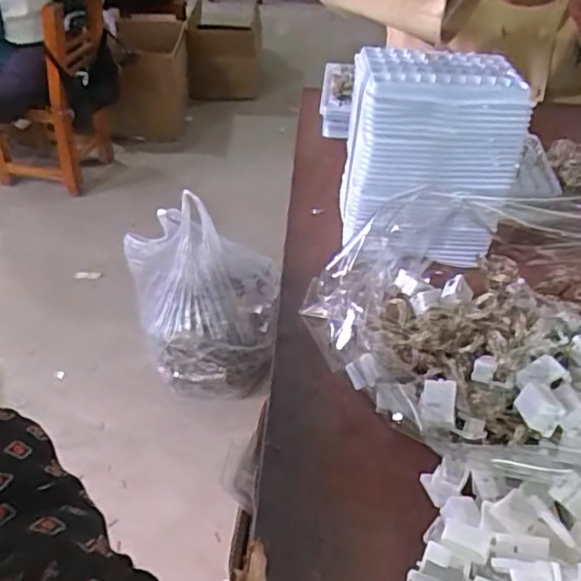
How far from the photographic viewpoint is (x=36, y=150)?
2.037 meters

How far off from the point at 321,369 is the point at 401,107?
20.7 centimetres

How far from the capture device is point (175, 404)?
129.5 cm

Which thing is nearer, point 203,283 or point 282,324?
point 282,324

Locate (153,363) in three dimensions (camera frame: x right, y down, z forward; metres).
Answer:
(-0.298, 0.159, 1.342)

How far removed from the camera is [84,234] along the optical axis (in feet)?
6.049

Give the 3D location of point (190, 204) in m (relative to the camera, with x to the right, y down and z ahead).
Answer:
(-0.206, -0.177, 1.270)

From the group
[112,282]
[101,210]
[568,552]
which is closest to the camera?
[568,552]

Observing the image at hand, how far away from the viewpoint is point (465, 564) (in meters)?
0.338

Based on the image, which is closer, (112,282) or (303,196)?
(303,196)

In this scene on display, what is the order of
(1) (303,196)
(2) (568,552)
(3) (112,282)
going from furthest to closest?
(3) (112,282) > (1) (303,196) > (2) (568,552)

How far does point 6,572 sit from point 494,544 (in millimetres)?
241

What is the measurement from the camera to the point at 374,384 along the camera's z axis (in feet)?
1.427

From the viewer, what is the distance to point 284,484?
388mm

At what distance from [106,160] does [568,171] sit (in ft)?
5.485

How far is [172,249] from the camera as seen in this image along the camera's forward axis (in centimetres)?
131.4

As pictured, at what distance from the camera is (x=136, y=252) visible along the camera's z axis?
135.3 centimetres

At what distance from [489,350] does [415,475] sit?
9.4 centimetres

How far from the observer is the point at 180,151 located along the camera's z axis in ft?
7.734

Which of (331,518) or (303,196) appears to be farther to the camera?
(303,196)

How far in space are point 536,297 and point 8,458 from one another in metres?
0.349

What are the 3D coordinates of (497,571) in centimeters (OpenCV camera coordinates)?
(11.3, 15.3, 33.7)

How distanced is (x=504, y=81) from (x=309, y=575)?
0.383 meters
